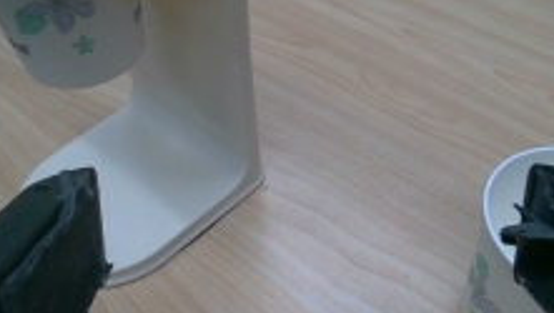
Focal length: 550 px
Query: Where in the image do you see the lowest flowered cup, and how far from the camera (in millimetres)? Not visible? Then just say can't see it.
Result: <63, 16>, 193mm
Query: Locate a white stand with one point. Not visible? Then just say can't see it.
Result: <196, 43>
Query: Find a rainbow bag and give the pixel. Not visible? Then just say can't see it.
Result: can't see it
